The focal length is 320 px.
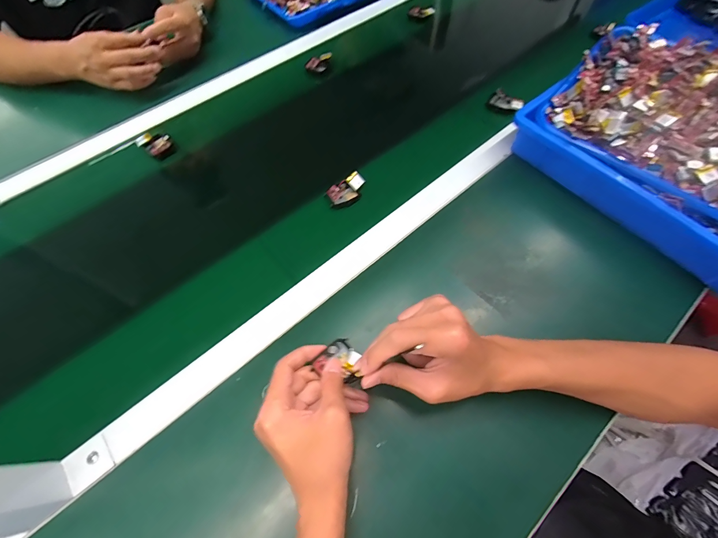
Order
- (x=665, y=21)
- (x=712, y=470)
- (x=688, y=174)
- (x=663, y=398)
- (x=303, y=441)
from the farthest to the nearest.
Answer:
(x=665, y=21)
(x=712, y=470)
(x=688, y=174)
(x=663, y=398)
(x=303, y=441)

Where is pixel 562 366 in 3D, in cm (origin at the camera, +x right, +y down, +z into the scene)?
(18.9, 9.1, 29.9)

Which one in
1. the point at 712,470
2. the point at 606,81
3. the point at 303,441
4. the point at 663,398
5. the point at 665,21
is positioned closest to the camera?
the point at 303,441

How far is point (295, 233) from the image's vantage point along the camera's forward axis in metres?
0.535

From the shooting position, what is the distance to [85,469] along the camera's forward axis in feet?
1.035

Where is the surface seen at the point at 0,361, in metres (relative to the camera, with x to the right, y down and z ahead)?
(-0.446, 0.115, 0.402)

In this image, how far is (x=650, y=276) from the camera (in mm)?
421

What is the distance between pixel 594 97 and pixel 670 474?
68.5cm

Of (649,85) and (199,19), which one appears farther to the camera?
(199,19)

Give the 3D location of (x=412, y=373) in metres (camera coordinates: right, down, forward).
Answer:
(0.048, 0.094, 0.289)

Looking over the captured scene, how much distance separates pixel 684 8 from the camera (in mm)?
662

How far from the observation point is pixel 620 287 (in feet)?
1.396

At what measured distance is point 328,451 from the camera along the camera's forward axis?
264 mm

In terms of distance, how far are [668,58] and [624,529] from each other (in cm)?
59.3

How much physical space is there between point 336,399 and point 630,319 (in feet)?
1.238

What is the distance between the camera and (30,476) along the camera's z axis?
11.07 inches

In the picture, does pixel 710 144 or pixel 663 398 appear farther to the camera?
pixel 710 144

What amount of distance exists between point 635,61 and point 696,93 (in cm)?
8.9

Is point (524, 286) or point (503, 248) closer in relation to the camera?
point (524, 286)

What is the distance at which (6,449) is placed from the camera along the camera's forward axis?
352 millimetres

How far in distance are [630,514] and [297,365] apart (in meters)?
0.444

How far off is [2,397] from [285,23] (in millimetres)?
778

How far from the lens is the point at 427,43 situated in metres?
2.220
